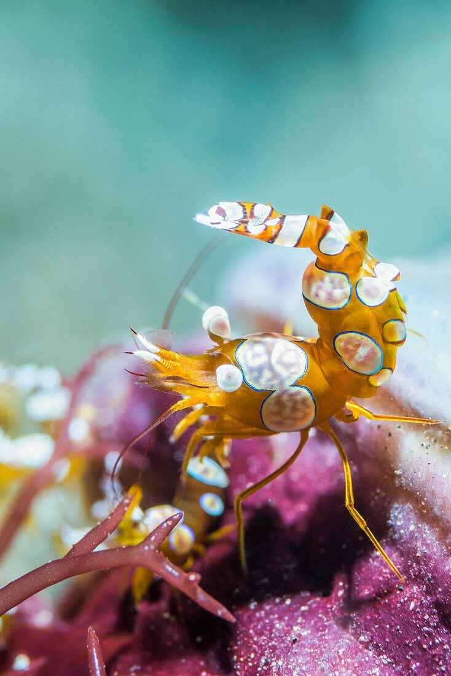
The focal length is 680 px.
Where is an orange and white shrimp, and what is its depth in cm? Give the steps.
Position in the image: (290, 362)
Opposite edges: (242, 562), (358, 231)
Apparent size = √((358 − 242)² + (562 − 231)²) = 351 px
Actual size ≈ 1.1 cm
Depth = focal length × actual size / apparent size = 680 × 1.1 / 351 = 2.1 cm
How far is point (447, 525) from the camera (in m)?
0.020
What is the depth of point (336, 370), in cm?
2.1
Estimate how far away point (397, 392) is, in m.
0.023
